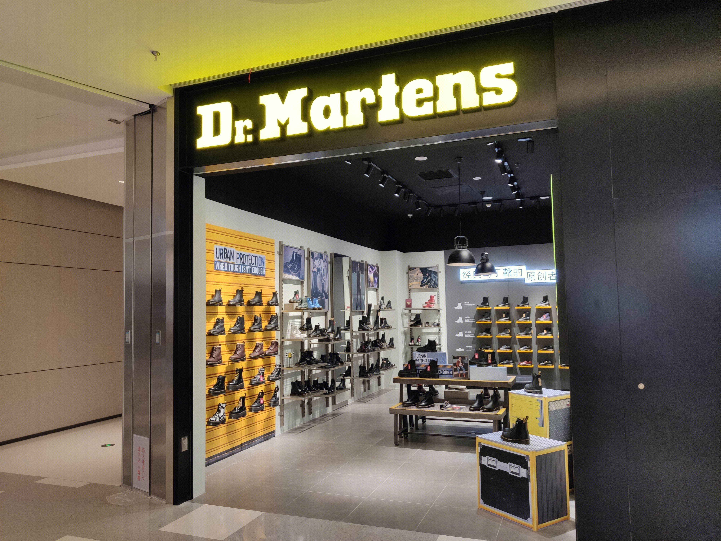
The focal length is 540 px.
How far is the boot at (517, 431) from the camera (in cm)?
448.1
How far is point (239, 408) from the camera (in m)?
6.272
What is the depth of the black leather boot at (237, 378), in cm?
631.6
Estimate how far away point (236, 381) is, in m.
6.260
